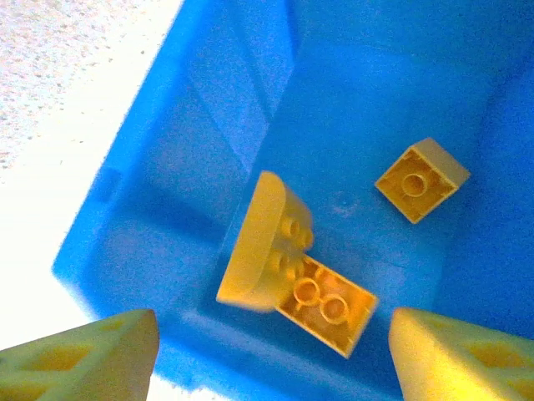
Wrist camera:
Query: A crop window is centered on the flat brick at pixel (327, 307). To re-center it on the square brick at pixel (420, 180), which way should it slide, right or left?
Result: right
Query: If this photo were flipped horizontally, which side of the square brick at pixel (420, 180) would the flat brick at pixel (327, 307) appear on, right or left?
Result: right
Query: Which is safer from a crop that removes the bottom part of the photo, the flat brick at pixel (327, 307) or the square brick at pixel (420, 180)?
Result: the square brick
